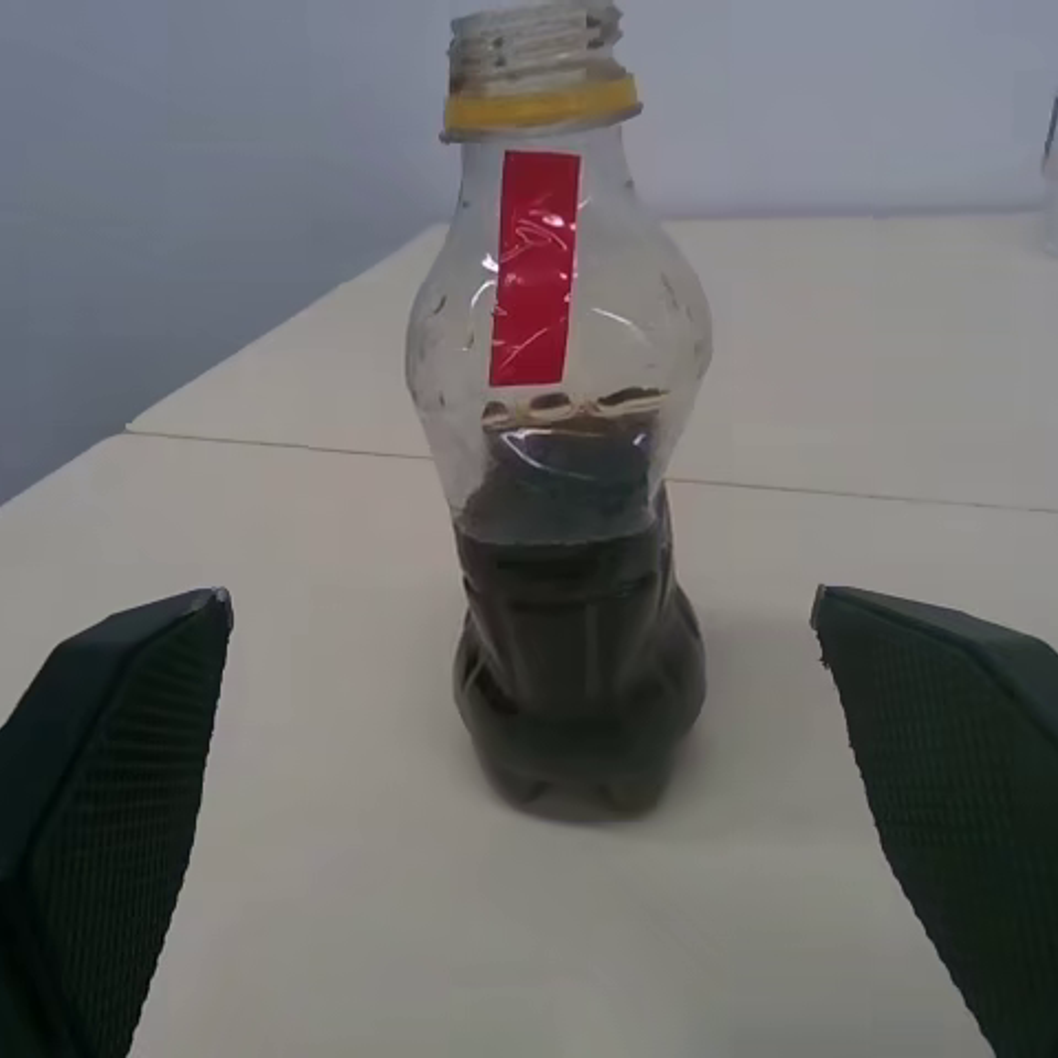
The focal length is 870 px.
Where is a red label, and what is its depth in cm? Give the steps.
Position in the image: (534, 203)
Edge pixels: (498, 268), (573, 273)
Size in pixels = sqrt((573 - 498)^2 + (273 - 268)^2) = 75 px
Real size ≈ 1.2 cm
Distance from the camera = focal length * real size / size in pixels = 870 * 1.2 / 75 = 13.9 cm
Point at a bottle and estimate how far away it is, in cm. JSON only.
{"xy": [560, 347], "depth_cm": 14.8}
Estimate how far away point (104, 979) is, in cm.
6.6
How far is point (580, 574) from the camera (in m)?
0.164
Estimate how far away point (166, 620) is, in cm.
8.4
